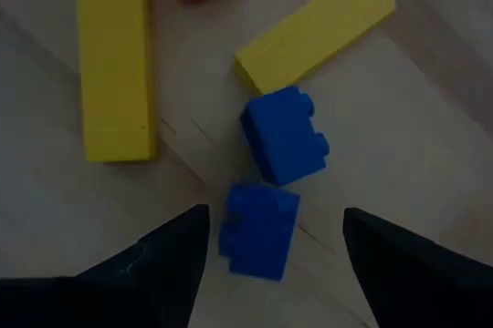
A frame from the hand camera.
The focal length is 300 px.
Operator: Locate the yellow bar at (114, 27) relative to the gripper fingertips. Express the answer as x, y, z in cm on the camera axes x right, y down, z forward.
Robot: [-6.4, -7.2, 0.4]
